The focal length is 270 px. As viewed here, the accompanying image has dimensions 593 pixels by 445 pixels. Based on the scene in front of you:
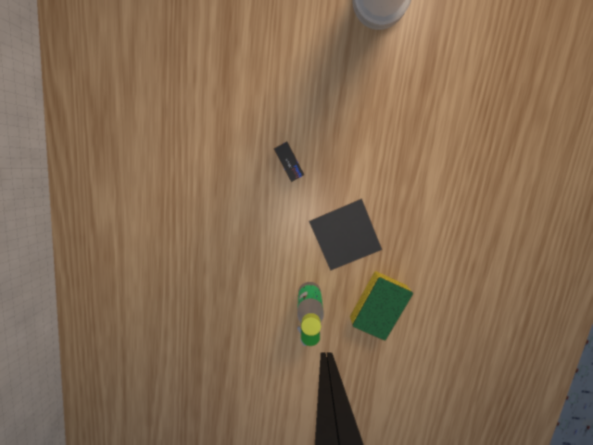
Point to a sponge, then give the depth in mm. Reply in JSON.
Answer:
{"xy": [380, 306], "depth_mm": 502}

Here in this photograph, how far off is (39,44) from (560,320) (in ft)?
3.53

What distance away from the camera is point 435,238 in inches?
20.13

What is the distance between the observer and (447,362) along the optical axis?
0.56 m

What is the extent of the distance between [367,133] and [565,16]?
0.35 metres

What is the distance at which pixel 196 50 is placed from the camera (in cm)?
46.1

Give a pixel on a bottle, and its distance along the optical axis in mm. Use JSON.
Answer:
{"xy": [309, 308], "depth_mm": 443}

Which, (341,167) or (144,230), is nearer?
(341,167)

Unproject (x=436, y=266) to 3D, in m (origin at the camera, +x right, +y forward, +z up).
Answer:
(0.268, 0.522, -0.084)

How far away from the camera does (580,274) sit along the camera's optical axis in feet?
1.70

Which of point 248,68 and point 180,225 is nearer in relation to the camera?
point 248,68

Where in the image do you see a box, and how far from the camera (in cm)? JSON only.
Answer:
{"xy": [289, 161], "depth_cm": 46.5}

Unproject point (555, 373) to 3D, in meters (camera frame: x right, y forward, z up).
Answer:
(0.529, 0.558, -0.307)

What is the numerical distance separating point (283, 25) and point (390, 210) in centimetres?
36.4

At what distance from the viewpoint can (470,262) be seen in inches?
20.41

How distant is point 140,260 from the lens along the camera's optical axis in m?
0.54

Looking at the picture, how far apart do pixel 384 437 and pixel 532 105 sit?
2.338 ft

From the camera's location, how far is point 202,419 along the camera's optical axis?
23.77 inches

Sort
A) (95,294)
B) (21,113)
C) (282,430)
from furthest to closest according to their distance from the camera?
(282,430) > (95,294) > (21,113)

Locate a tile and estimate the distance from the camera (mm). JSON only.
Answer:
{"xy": [346, 235], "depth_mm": 512}

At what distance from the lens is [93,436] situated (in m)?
0.62
